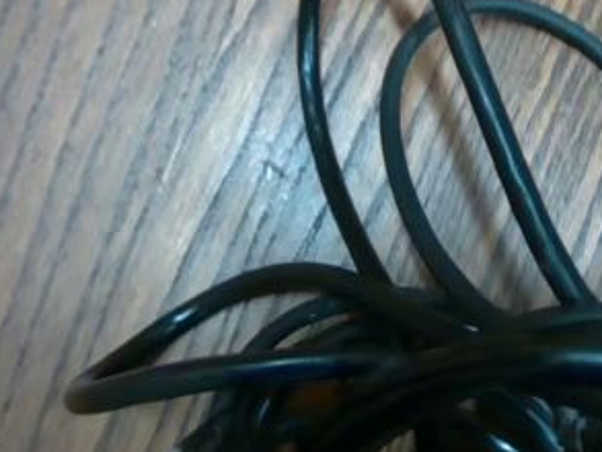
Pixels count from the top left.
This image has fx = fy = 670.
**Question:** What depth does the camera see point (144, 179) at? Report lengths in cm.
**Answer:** 15.2 centimeters from the camera.

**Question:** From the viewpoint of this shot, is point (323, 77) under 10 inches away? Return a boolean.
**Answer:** true

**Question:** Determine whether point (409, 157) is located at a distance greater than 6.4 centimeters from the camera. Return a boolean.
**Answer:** true

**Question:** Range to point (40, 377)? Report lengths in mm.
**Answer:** 151 millimeters, roughly.

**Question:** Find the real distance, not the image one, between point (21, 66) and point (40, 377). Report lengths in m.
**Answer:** Around 0.067 meters.

